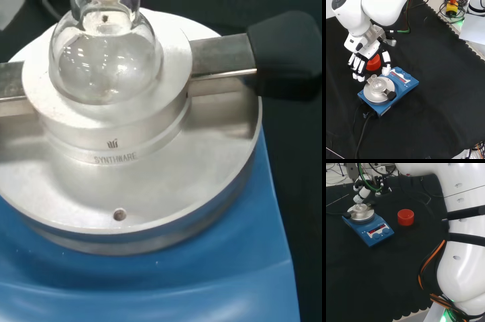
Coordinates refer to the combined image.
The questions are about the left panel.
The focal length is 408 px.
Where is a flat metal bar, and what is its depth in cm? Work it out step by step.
Pixel: (219, 55)
Endpoints: (193, 68), (254, 60)
Span in the image = sqrt((254 - 193)^2 + (68 - 60)^2) = 62 px
Actual span ≈ 2.7 cm
Distance from the camera = focal length * actual span / span in the image = 408 * 2.7 / 62 = 17.8 cm
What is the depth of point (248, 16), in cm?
36.9
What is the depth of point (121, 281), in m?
0.19
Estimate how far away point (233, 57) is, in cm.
18.4
